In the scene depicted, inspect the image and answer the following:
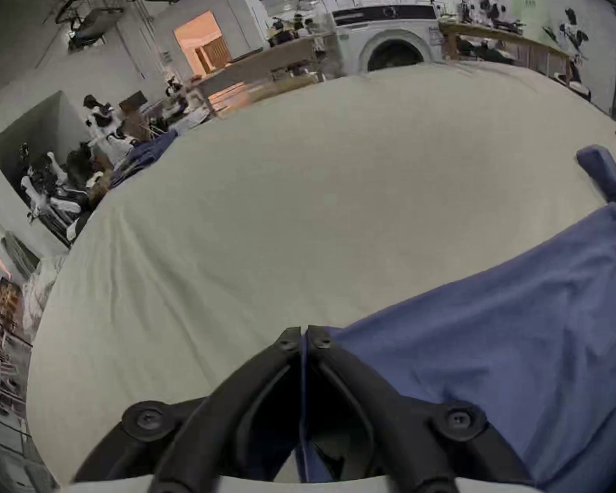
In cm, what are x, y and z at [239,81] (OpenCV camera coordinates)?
(-38.8, -94.2, 99.5)

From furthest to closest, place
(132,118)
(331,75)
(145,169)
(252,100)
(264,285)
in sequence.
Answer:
(132,118)
(252,100)
(331,75)
(145,169)
(264,285)

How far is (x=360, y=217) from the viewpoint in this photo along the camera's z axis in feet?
0.687

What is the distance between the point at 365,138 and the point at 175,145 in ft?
2.148

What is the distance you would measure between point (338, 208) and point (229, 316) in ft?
0.487

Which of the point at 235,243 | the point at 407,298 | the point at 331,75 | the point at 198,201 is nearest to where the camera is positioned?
the point at 407,298

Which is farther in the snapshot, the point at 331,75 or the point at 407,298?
the point at 331,75

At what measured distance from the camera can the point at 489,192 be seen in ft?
0.593

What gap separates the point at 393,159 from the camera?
25.0cm

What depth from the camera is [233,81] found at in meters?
0.965

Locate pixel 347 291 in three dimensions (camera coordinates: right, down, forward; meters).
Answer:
(0.031, 0.035, 0.168)

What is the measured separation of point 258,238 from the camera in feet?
0.748

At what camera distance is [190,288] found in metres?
0.210

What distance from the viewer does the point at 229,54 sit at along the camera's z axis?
384.5 centimetres

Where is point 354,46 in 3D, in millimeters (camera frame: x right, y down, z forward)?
(238, -960, 765)

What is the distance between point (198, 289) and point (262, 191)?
0.147 metres

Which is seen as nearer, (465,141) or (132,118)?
(465,141)

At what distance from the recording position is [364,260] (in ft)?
0.594

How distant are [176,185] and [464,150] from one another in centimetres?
49.4

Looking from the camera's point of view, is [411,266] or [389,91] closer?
[411,266]

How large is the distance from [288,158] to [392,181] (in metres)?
0.161

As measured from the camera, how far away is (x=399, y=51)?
2.588 ft

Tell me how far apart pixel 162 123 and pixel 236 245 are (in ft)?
13.070
